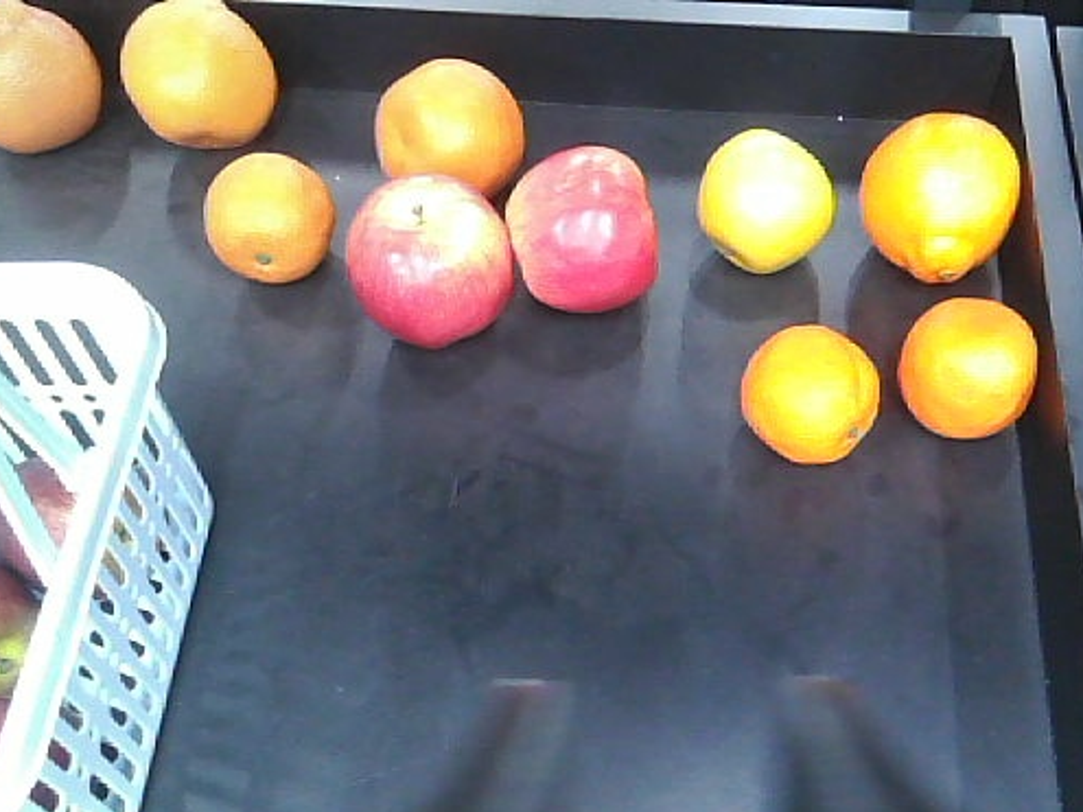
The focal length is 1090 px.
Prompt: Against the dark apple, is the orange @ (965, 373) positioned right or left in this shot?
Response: Right

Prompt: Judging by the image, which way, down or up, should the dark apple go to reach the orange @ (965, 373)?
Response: Down

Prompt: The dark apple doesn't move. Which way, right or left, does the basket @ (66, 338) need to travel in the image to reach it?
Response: Right

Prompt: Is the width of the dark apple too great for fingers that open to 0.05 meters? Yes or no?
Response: Yes

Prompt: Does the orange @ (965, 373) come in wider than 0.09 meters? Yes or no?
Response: No

